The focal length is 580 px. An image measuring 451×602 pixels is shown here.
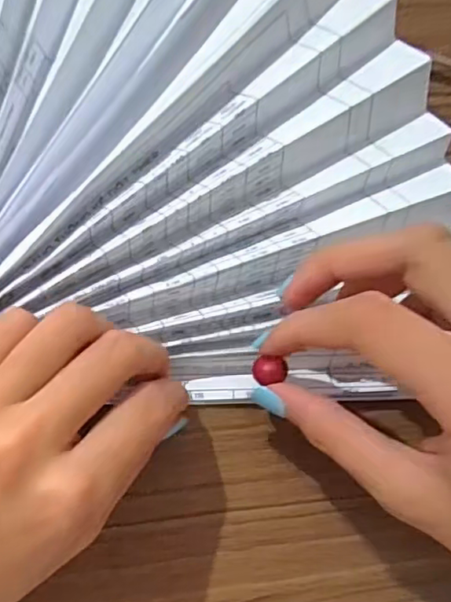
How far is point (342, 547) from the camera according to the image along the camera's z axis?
224 millimetres

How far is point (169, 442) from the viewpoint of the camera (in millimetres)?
213

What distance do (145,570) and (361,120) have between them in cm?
18.0

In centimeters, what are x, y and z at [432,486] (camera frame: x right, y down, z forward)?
(5.9, 5.6, 17.6)

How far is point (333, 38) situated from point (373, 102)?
2.5 centimetres

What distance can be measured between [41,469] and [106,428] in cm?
2.3

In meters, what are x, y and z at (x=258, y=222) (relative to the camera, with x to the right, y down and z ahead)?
(0.009, -0.024, 0.220)

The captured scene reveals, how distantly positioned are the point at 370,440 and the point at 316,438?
16mm

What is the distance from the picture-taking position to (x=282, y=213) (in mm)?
223

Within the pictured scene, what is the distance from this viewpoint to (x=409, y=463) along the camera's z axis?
181 mm

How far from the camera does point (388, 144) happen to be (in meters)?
0.24

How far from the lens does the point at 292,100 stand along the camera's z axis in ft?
0.75

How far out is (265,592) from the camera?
0.21 meters

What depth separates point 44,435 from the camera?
0.468 feet

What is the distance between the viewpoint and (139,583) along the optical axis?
0.20 metres

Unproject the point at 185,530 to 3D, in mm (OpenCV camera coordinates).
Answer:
(-15, 89, 211)

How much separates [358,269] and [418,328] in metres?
0.03

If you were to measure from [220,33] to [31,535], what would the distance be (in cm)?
17.5
